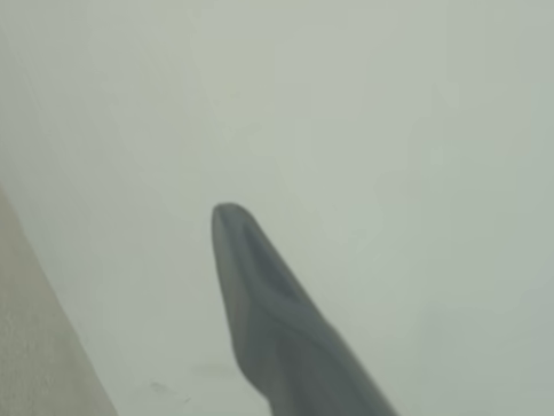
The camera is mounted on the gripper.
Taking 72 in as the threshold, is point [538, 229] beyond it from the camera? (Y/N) N
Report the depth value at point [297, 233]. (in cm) Depth: 81.6 cm.
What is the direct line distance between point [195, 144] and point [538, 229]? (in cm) Around 53.0 cm.
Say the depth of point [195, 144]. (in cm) Point [195, 144] sits about 68.5 cm away.
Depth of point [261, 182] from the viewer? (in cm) Point [261, 182] sits about 74.7 cm away.
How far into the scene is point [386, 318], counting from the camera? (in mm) About 972 mm from the camera.
